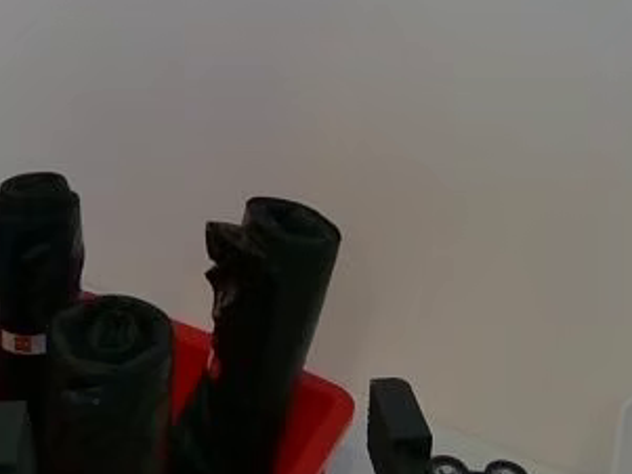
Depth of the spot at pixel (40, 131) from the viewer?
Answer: 54.4 cm
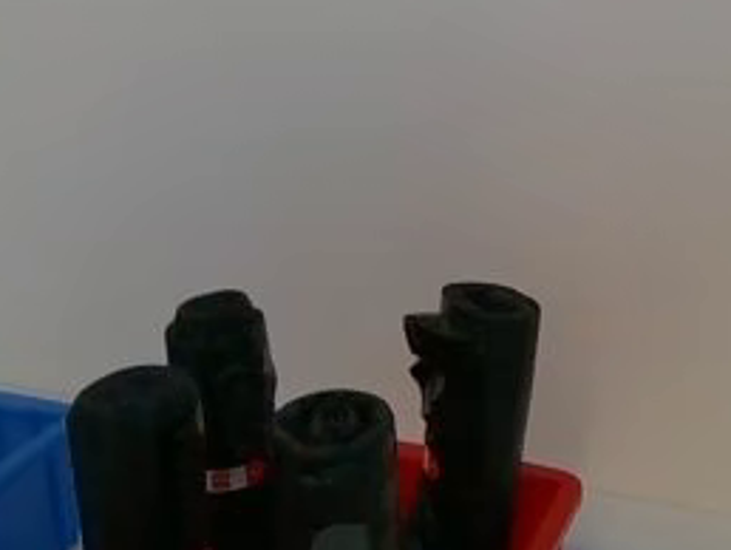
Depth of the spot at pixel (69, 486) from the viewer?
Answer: 58.8 cm
